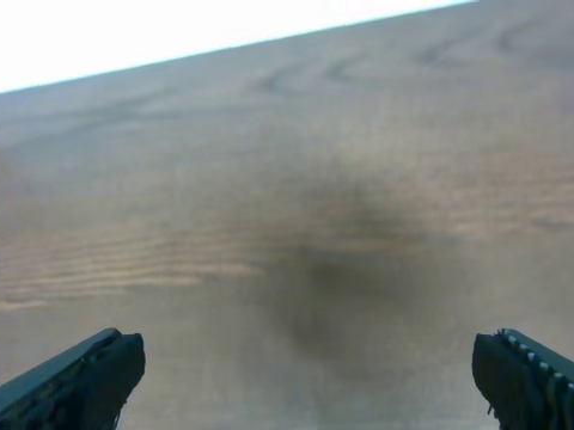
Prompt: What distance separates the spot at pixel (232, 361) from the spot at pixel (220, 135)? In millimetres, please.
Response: 257

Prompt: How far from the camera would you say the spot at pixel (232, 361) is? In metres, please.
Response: 0.324

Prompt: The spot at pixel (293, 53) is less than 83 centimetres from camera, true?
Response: Yes

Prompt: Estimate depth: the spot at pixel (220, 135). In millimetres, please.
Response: 461

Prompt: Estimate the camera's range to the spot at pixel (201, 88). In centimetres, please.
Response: 51.0

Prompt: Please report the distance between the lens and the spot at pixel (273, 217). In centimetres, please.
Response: 38.7

